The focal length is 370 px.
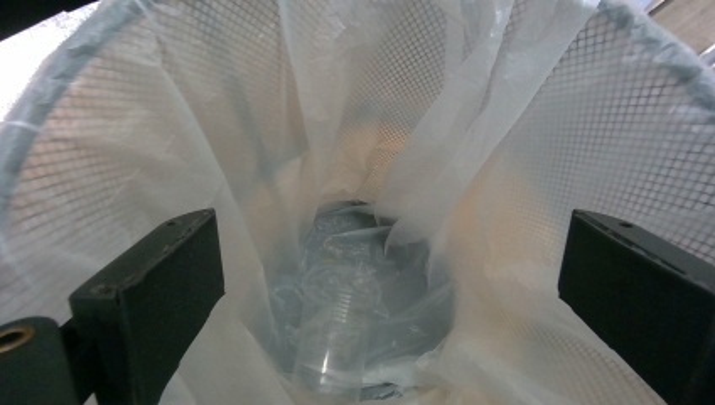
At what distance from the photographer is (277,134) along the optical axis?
21.8cm

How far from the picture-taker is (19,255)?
95 millimetres

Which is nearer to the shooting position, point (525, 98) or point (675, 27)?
point (525, 98)

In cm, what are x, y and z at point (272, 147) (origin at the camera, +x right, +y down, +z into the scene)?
(-5.2, -3.4, 22.7)

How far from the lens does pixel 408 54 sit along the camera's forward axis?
18.5cm

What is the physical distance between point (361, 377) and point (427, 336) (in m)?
0.065

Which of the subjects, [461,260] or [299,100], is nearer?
[299,100]

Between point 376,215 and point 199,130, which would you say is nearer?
point 199,130

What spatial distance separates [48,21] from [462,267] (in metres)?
1.300

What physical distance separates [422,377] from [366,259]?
0.110m

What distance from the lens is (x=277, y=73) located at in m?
0.179

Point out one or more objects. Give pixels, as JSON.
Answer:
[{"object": "clear plastic cup", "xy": [338, 338]}]

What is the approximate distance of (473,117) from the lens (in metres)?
0.199

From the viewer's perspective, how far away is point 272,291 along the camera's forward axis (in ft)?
1.042

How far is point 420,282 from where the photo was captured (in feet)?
1.073

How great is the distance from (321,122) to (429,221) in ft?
0.432

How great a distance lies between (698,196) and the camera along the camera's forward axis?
12.5 centimetres

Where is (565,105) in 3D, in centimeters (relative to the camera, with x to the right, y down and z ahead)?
(9.3, -4.3, 16.3)
